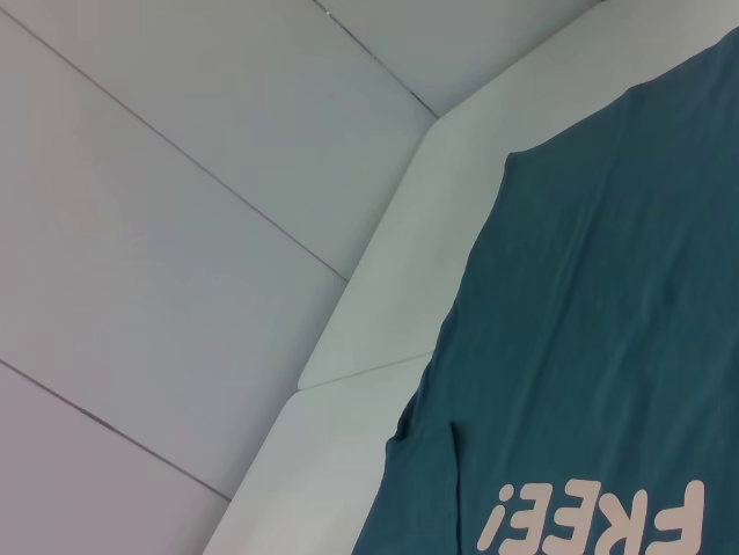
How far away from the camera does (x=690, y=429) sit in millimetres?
419

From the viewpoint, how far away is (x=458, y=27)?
1.09 metres

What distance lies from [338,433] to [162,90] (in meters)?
0.56

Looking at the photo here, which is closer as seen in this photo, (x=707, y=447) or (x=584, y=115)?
(x=707, y=447)

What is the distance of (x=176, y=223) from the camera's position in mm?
1013

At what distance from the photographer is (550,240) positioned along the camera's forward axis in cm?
68.7

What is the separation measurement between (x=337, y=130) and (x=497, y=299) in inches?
21.90

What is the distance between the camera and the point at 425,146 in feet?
4.00

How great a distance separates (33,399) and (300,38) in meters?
0.67

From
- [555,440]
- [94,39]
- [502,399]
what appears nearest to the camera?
[555,440]

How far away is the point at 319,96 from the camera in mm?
1145

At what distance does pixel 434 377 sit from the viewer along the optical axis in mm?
709

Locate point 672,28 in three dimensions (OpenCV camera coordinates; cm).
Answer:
(32.7, -26.9, 76.4)

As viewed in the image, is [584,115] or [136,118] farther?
[136,118]

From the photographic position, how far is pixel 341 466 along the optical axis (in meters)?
0.76

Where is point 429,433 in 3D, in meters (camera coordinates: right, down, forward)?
(0.055, 0.145, 0.648)

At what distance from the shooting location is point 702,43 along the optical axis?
0.69m

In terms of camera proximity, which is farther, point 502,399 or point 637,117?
point 637,117

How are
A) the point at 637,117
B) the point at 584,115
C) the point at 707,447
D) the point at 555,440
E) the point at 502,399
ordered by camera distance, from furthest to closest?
the point at 584,115
the point at 637,117
the point at 502,399
the point at 555,440
the point at 707,447

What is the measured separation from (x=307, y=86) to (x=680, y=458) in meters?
0.88

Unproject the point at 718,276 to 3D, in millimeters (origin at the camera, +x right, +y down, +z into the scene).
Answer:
(237, -1, 478)

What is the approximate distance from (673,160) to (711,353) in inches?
8.88

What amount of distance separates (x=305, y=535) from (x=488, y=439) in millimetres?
263
